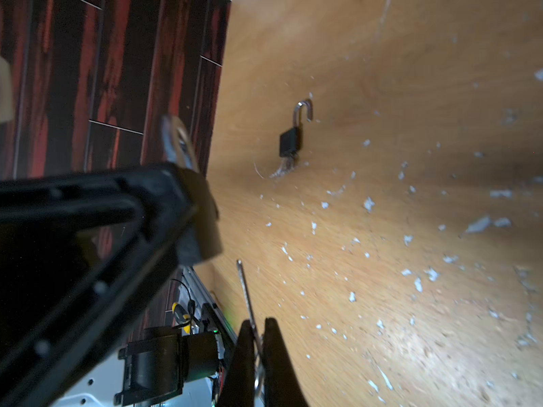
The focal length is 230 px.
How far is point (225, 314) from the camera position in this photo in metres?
0.413

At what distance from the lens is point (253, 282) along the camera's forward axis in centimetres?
34.6

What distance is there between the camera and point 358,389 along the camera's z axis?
198 millimetres

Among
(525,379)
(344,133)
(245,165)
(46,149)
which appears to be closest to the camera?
(525,379)

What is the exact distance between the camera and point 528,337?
0.126 metres

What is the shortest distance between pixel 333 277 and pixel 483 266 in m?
0.113

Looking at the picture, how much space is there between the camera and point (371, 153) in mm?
209

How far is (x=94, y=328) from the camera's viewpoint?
0.055m

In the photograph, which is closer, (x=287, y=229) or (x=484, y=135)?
(x=484, y=135)

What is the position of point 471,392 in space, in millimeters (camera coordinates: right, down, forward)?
(117, 104, 141)

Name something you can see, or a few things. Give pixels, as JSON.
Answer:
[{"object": "key", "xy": [245, 288]}]

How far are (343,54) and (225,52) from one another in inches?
16.19

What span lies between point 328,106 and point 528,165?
0.552ft

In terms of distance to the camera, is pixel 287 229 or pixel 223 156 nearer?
pixel 287 229

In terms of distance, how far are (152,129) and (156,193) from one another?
0.602 meters

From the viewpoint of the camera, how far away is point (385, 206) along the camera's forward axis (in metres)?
0.194

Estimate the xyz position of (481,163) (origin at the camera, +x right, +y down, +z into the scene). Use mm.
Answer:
(129, -23, 147)

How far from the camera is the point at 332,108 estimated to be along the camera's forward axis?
0.252 m
